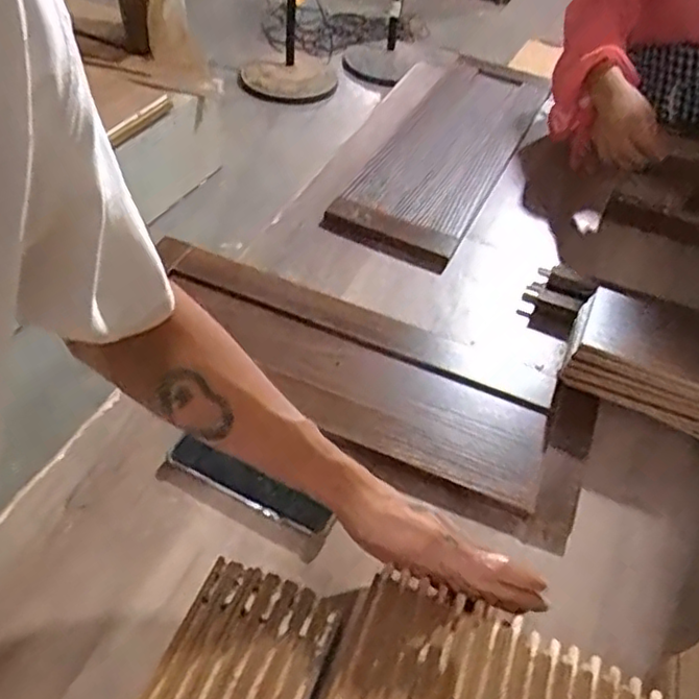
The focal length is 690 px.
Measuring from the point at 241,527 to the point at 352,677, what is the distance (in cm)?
16.4

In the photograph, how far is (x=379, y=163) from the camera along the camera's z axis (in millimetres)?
936

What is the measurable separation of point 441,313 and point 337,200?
217 millimetres

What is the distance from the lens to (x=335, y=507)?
540mm

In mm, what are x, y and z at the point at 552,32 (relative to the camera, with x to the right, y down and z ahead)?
(711, -1109, 2419)

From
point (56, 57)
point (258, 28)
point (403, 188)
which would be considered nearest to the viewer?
point (56, 57)

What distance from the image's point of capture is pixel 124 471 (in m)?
0.62

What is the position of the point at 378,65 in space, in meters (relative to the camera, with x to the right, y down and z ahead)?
(0.101, -1.005, 2.440)

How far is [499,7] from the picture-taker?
255.1 cm

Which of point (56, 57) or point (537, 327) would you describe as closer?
point (56, 57)

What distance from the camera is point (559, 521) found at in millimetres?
629

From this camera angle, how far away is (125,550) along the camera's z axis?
0.58 metres

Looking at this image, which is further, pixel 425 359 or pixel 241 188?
pixel 241 188

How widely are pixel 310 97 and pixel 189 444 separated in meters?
2.07

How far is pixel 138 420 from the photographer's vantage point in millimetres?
657

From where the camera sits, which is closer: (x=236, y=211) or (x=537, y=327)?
(x=537, y=327)

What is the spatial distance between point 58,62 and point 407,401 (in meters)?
0.47

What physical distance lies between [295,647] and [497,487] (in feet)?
0.78

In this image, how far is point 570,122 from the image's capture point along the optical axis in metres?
0.94

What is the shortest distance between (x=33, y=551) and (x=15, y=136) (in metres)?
0.39

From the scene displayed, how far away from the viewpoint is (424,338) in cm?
75.7

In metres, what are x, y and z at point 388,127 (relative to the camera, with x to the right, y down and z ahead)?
(0.057, -0.324, 1.008)

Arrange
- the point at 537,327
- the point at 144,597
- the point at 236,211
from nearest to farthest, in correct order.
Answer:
the point at 144,597
the point at 537,327
the point at 236,211
